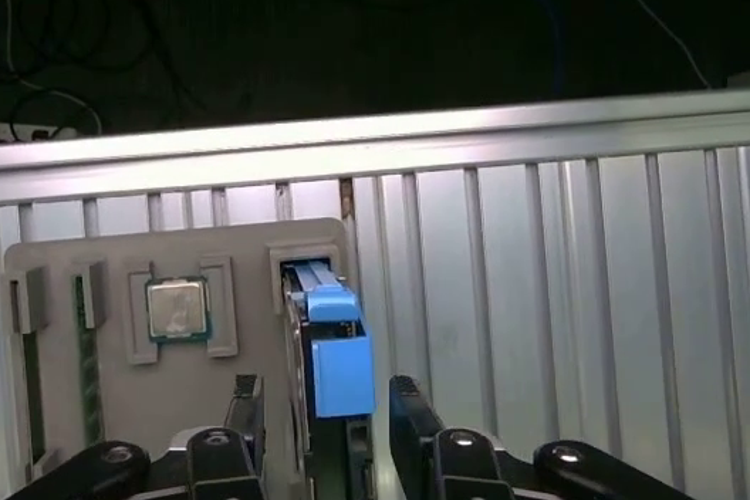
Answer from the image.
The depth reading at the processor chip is 12.8 inches.
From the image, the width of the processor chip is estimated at 1.3 inches.
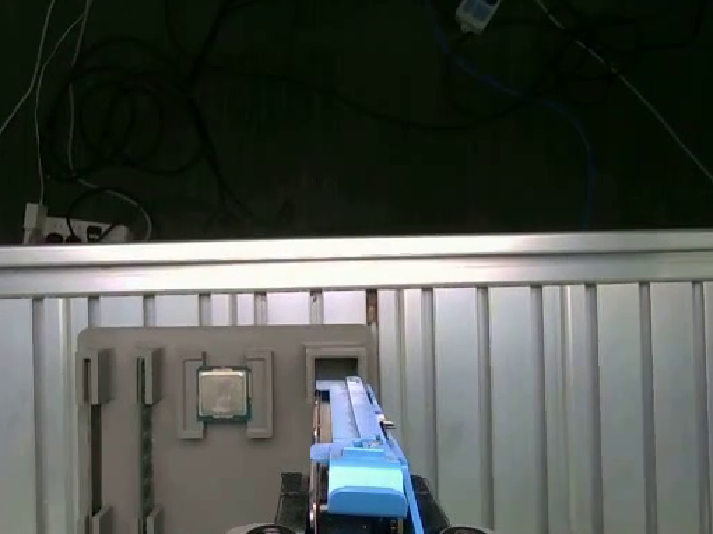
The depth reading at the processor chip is 14.7 inches.
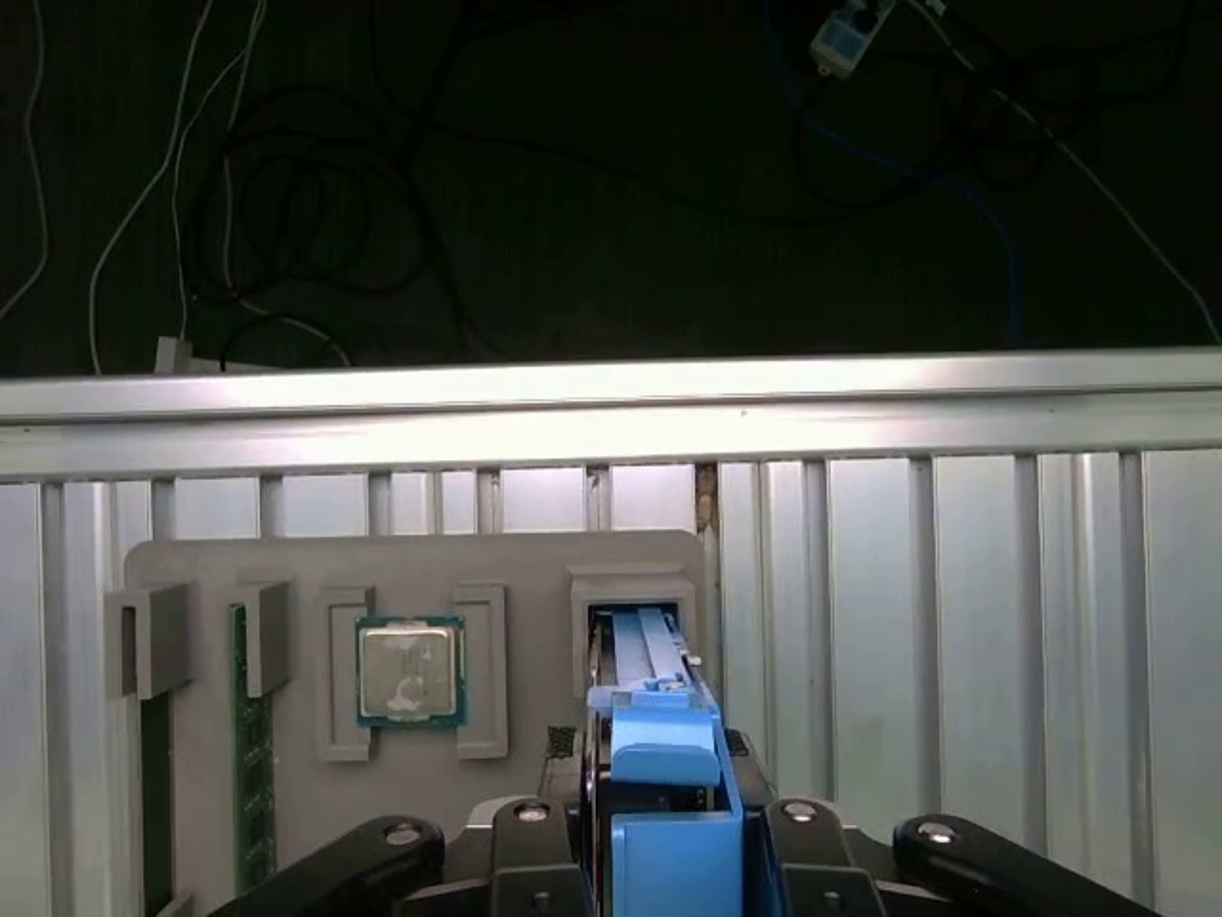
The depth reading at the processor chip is 10.0 inches.
